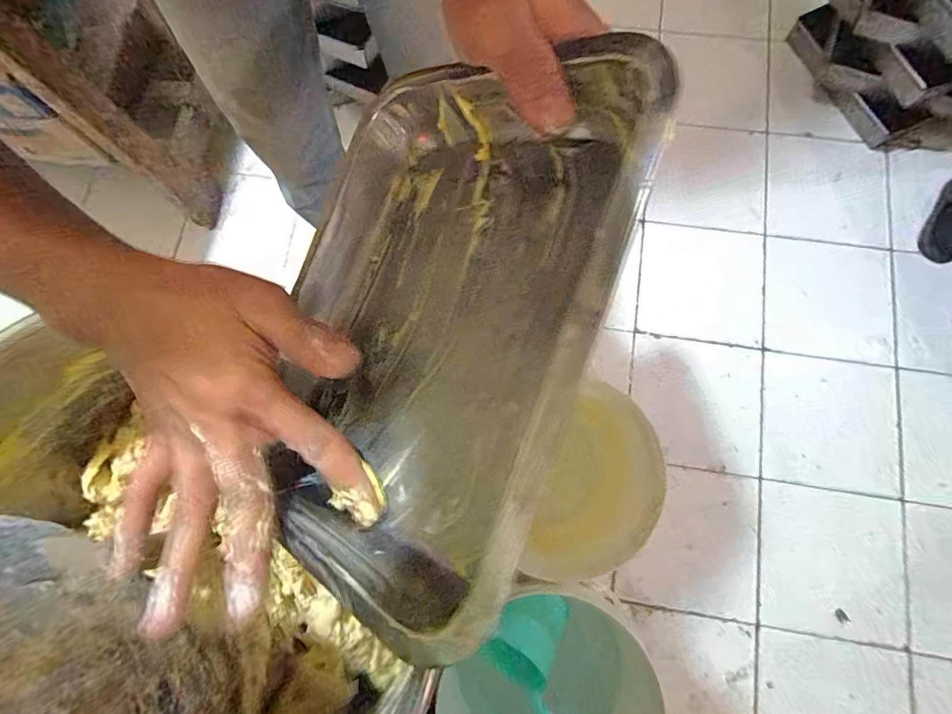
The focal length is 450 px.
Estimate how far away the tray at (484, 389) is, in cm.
22.8
